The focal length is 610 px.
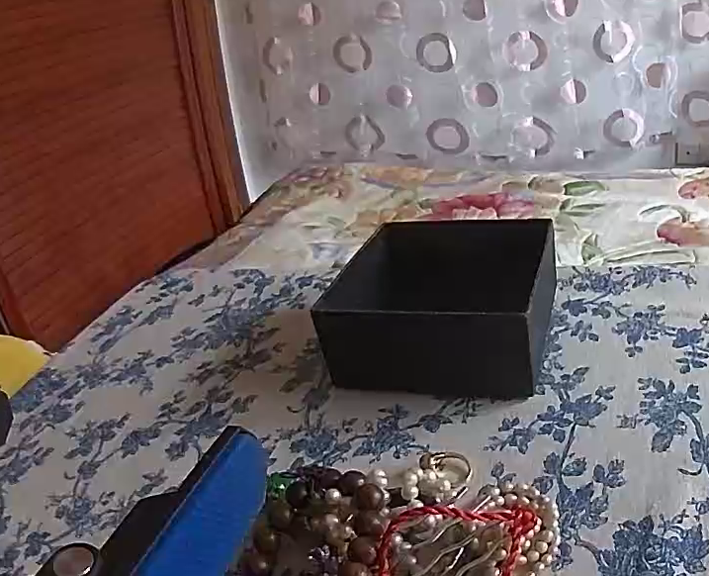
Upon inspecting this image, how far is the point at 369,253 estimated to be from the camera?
16.82 inches

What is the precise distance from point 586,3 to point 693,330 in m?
1.88

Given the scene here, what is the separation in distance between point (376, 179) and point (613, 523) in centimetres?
137.5

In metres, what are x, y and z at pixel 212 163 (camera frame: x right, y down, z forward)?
(-0.380, -0.312, 1.540)

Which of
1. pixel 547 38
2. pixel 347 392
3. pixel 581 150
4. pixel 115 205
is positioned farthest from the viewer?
pixel 581 150

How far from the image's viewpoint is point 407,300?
0.45 metres

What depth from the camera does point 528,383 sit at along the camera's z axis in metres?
0.33

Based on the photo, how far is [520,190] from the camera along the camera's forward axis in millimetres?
1389

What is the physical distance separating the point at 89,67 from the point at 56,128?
0.15 meters

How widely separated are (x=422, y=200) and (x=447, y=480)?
48.00 inches

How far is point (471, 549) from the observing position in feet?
0.79

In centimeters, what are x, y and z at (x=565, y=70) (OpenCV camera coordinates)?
(72.0, -77.6, 197.0)

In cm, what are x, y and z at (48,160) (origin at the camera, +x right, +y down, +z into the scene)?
(-59.9, -22.6, 104.6)

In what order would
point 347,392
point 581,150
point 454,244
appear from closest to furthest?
point 347,392 → point 454,244 → point 581,150

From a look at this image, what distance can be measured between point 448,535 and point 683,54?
82.05 inches

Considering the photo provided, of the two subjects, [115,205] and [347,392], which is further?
[115,205]

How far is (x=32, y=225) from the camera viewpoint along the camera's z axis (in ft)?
3.32

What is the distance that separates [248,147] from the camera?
100.78 inches

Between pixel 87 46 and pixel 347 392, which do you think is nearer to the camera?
pixel 347 392

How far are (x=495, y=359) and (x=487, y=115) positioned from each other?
78.10 inches

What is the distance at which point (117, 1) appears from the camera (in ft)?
3.80

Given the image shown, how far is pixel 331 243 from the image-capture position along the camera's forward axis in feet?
4.33

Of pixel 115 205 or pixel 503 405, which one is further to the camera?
pixel 115 205
